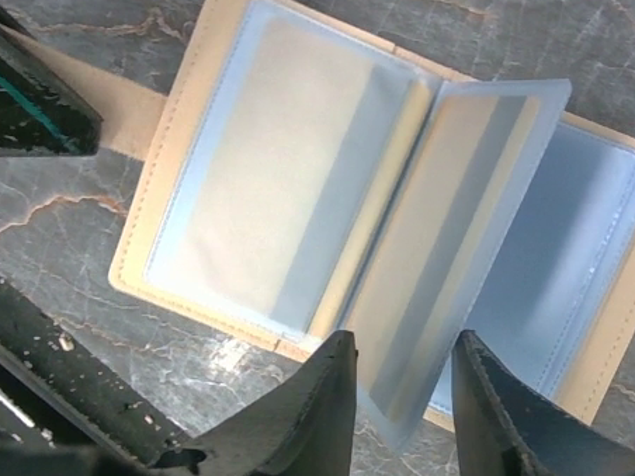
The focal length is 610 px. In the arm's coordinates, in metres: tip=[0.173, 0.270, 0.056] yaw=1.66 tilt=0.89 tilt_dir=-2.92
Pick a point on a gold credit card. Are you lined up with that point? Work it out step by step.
Gold credit card: at (436, 264)
Spot straight below the gripper: (403, 342)
Gap right in the image ≈ 0.008 m
Gap up in the image ≈ 0.019 m
Image right, in the arm's axes = (cos(yaw), sin(yaw)) = (cos(1.66), sin(1.66)) = (-0.089, 0.996)
Image up, in the arm's axes = (-sin(yaw), cos(yaw)) = (-0.996, -0.089)
Move = gap right · image right + gap up · image up = 0.008 · (-0.089, 0.996) + 0.019 · (-0.996, -0.089) = (-0.020, 0.006) m
New position = tip + move = (0.173, 0.270) + (-0.020, 0.006) = (0.153, 0.276) m
Length of the move = √((-0.020)² + 0.006²) = 0.021 m
Lined up (within 0.02 m)? 0.021 ≥ 0.02, so no
